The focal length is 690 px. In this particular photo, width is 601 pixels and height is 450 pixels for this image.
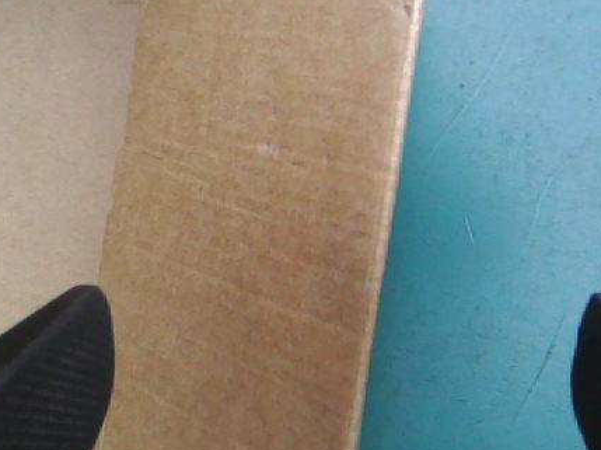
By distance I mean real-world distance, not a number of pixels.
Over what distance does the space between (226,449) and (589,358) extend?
9.5cm

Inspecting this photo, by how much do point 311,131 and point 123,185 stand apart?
68 millimetres

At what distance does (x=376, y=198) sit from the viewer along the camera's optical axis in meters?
0.149

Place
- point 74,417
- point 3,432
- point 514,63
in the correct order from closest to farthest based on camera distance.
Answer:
point 3,432 → point 74,417 → point 514,63

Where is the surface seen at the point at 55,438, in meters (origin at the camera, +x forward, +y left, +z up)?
(0.106, 0.035, -0.030)

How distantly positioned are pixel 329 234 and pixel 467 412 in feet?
0.473

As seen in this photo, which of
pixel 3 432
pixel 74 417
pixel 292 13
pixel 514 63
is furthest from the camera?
pixel 514 63

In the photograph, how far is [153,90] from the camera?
0.192 metres

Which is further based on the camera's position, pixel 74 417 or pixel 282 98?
pixel 282 98

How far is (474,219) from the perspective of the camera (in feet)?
0.859

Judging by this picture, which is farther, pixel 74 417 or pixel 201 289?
pixel 201 289

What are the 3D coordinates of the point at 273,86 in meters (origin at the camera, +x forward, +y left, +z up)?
(0.166, 0.007, 0.034)

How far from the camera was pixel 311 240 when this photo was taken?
0.523 ft

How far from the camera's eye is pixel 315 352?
16.0 centimetres

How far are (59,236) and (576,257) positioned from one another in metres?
0.201

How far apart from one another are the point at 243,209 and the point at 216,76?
0.036 m

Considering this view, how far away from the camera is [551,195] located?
25.6cm

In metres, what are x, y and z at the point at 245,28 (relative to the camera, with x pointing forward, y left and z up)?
(0.171, 0.014, 0.049)

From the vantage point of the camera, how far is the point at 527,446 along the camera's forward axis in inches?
10.53

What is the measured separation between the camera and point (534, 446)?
0.876 ft

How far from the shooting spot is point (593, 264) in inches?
10.10

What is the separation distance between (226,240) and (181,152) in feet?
0.093

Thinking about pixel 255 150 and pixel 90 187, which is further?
pixel 90 187
